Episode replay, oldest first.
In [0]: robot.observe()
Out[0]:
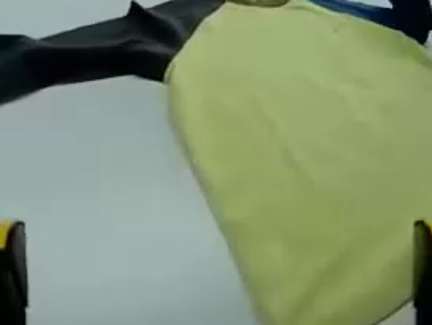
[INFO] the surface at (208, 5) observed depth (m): 0.394
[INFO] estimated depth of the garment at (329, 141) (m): 0.261
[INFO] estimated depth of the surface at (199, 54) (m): 0.319
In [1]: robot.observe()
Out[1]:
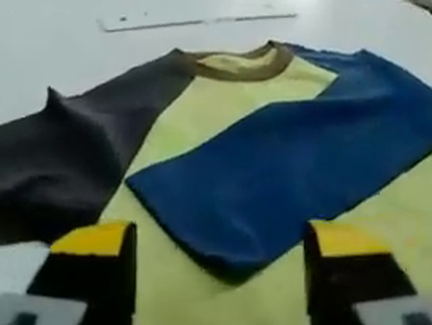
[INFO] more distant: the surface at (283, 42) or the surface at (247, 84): surface at (283, 42)
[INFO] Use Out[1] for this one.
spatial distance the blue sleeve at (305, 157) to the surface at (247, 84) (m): 0.101
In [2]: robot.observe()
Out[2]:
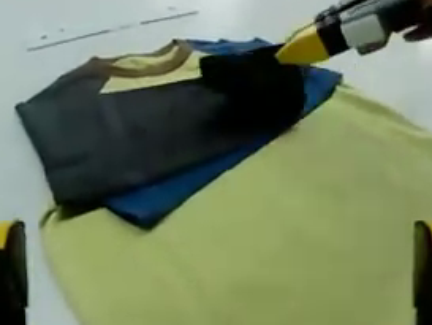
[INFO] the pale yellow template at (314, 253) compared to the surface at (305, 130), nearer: pale yellow template at (314, 253)
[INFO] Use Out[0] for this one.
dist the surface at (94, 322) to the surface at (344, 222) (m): 0.166
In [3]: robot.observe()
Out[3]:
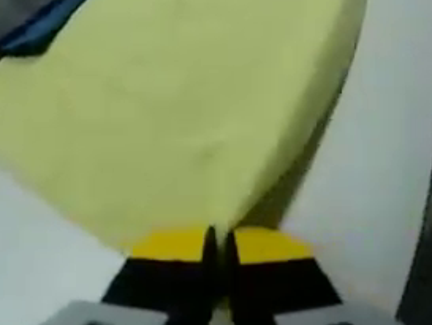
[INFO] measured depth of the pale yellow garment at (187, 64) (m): 0.180
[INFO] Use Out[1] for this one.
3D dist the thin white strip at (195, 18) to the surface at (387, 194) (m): 0.334
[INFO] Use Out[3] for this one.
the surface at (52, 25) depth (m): 0.200
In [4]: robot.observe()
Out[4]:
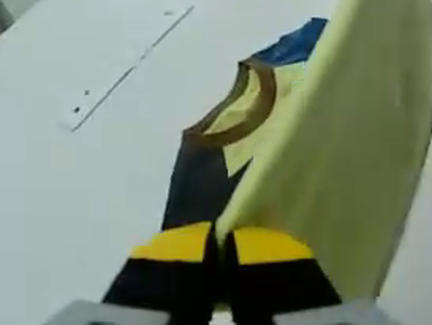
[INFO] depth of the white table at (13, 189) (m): 0.404
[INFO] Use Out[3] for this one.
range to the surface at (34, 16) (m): 0.205
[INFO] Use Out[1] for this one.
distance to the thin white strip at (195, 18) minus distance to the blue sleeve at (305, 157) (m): 0.190
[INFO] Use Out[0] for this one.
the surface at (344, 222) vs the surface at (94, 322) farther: surface at (344, 222)
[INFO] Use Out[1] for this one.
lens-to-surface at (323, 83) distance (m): 0.309
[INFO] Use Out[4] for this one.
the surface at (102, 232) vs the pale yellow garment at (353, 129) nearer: pale yellow garment at (353, 129)
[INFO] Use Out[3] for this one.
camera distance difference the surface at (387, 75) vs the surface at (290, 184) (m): 0.022
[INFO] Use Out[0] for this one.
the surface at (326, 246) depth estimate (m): 0.201
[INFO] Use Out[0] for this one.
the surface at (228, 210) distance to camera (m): 0.216
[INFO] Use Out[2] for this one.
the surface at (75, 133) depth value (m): 0.274
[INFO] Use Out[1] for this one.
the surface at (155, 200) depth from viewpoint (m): 0.188
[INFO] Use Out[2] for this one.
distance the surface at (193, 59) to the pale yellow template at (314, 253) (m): 0.277
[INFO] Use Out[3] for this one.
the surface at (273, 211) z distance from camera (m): 0.142
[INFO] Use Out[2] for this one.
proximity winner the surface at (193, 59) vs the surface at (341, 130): surface at (341, 130)
